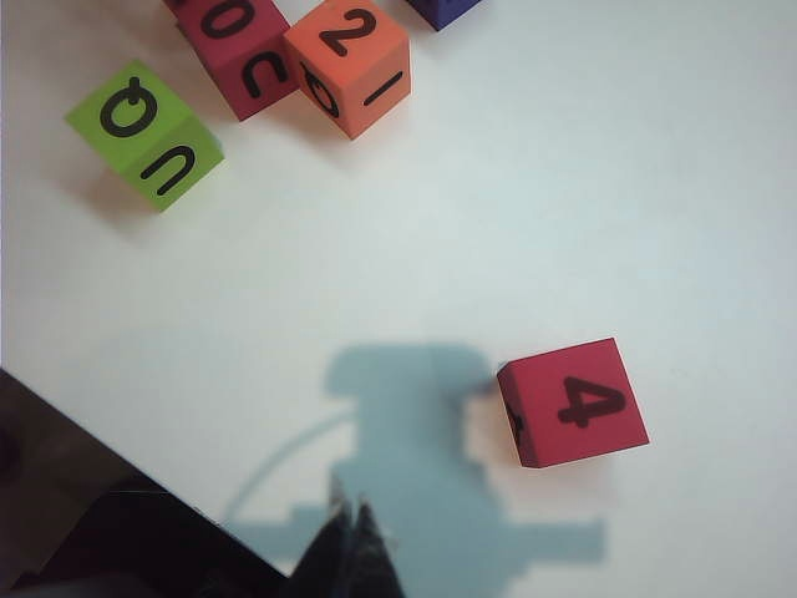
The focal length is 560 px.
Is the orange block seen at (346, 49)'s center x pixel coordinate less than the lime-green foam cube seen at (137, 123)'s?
No

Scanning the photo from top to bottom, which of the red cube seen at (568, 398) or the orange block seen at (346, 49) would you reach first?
The orange block

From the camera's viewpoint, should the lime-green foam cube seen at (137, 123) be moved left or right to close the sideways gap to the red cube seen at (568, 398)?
Right

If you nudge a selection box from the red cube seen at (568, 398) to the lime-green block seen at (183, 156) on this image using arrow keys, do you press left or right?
Left

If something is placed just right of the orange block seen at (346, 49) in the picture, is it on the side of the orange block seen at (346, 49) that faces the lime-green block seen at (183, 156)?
No

